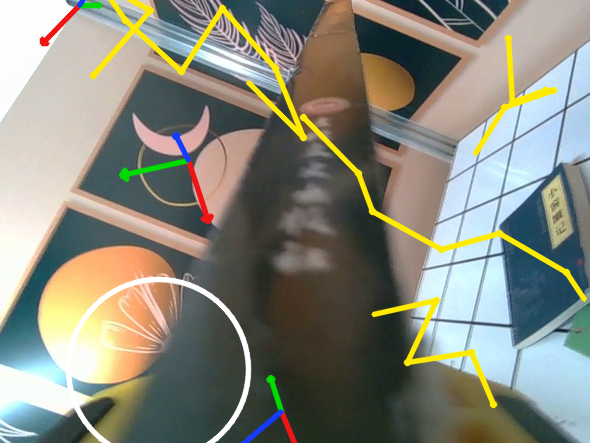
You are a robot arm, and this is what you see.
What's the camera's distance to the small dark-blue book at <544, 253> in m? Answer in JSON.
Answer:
{"value_m": 0.400}
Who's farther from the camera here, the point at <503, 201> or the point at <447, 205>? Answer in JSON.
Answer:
{"value": "point at <447, 205>"}
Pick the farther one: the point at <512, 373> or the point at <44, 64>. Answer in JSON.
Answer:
{"value": "point at <44, 64>"}
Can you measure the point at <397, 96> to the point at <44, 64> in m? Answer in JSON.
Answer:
{"value_m": 0.782}
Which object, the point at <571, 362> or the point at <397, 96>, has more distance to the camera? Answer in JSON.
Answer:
{"value": "point at <397, 96>"}
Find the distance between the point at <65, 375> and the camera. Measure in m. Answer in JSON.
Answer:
{"value_m": 0.665}
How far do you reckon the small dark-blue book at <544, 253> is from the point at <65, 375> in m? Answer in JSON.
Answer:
{"value_m": 0.787}
